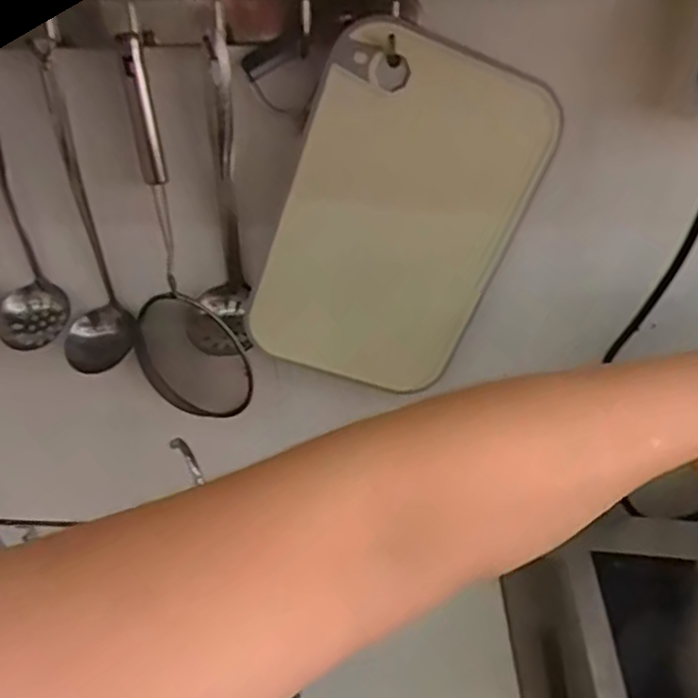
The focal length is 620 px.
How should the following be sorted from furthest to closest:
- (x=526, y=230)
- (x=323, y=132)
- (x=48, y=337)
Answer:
1. (x=48, y=337)
2. (x=526, y=230)
3. (x=323, y=132)

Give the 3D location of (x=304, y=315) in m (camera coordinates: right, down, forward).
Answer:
(-0.041, -0.031, 0.568)

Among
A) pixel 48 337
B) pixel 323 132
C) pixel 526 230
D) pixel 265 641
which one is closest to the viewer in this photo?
pixel 265 641

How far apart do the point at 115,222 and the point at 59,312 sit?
11.2 cm

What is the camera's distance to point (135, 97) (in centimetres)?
50.5

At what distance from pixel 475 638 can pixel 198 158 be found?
50.6 centimetres

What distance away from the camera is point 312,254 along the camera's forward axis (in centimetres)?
53.8

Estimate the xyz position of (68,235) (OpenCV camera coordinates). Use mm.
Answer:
(-277, -112, 613)

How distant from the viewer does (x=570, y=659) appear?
541 mm

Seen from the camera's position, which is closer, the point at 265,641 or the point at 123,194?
the point at 265,641

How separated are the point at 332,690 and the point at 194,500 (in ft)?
1.45

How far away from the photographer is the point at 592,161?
51.1 cm

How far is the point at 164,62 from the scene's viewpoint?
525 mm

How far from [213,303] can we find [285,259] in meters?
0.10

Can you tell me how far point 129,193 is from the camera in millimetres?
535

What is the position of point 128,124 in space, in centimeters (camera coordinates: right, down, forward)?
(-18.1, -18.5, 51.2)

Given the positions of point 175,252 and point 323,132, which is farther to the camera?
point 175,252

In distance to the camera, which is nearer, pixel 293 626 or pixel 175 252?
pixel 293 626

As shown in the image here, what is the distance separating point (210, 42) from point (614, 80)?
0.34 m

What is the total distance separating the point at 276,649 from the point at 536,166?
0.45m

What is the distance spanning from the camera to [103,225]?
552mm

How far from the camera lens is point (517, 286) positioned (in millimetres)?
564

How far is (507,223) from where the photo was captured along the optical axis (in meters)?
0.54
